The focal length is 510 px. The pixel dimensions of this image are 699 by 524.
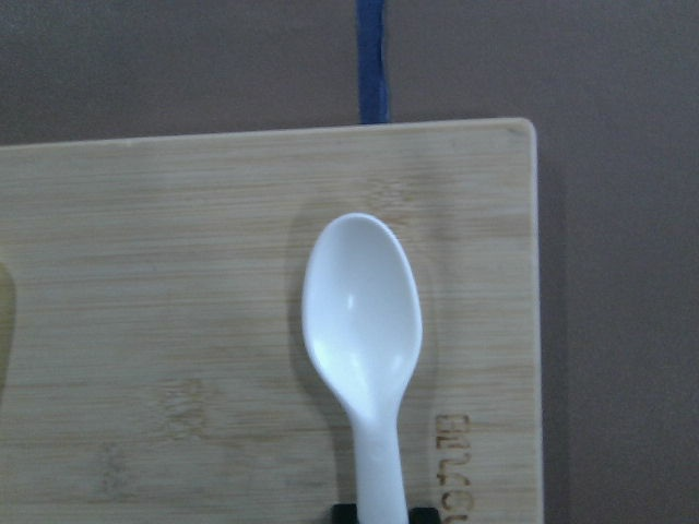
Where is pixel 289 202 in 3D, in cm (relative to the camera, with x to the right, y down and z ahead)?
(-1.8, -1.9, 15.6)

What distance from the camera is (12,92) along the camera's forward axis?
169mm

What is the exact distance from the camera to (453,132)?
153 mm

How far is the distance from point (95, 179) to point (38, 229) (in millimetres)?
24

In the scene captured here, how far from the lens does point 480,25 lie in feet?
0.54

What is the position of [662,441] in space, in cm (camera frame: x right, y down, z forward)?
(10.2, 5.8, 16.5)

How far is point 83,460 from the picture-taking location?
0.526 feet

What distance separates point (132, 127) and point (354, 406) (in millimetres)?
116

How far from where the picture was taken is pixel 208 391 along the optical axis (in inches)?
6.24

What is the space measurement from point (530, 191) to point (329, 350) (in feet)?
0.25

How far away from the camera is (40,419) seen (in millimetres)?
161

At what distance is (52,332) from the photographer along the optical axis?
0.527 feet

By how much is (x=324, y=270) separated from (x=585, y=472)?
0.11 meters

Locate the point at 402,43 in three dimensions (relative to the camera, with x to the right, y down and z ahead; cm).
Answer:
(1.7, -7.2, 16.6)

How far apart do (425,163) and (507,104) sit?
1.46 inches

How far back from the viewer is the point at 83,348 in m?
0.16

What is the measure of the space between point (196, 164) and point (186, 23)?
49 mm

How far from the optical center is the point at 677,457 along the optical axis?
16.5 centimetres
